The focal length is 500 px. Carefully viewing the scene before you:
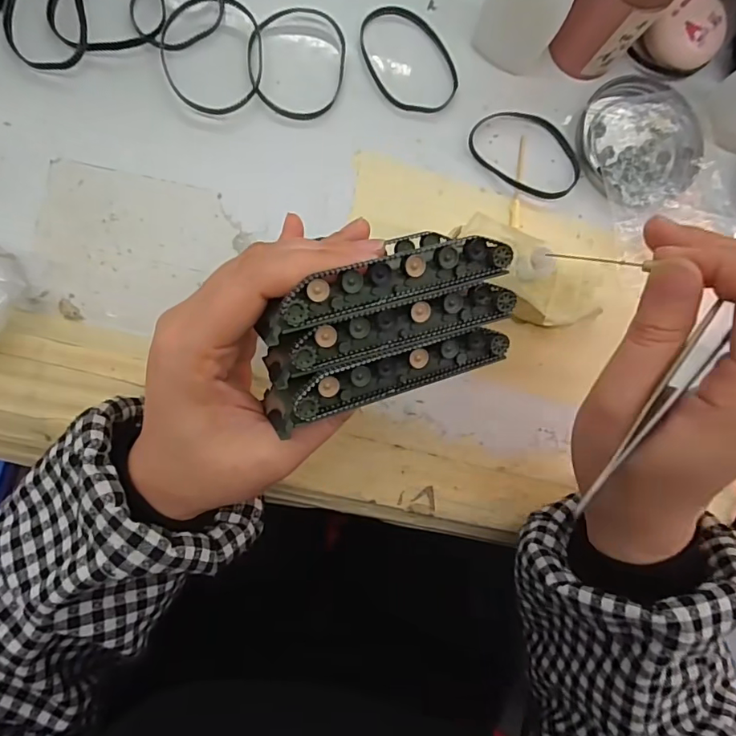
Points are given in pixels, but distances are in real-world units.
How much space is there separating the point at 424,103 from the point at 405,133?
0.021 m

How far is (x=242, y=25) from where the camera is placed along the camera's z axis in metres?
0.290

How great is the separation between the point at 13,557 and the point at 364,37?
0.328 meters

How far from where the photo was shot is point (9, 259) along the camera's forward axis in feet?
0.849

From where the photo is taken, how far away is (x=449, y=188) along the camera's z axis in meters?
0.305

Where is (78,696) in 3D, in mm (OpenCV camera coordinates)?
(-149, 169, 244)

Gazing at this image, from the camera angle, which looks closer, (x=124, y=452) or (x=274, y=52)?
(x=124, y=452)

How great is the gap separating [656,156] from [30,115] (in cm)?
36.4

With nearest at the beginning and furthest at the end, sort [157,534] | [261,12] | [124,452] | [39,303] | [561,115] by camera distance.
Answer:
[157,534] → [124,452] → [39,303] → [261,12] → [561,115]

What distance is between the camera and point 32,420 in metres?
0.243

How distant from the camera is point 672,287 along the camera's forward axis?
183mm

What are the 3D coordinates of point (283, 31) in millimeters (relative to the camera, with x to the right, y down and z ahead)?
(-48, -190, 294)

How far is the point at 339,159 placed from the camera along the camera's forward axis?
296mm

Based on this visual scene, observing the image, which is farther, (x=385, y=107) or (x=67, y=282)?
(x=385, y=107)

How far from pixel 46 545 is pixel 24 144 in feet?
0.688

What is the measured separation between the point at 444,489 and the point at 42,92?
30.8 cm

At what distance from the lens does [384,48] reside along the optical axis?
306mm

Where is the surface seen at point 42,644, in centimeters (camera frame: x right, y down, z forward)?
(-15.1, 12.8, 21.9)

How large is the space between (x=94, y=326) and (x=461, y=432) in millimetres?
210

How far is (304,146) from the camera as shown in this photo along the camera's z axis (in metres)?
0.294

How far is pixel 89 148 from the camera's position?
0.273 meters

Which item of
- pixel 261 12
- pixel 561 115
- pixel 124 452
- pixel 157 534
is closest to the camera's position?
pixel 157 534
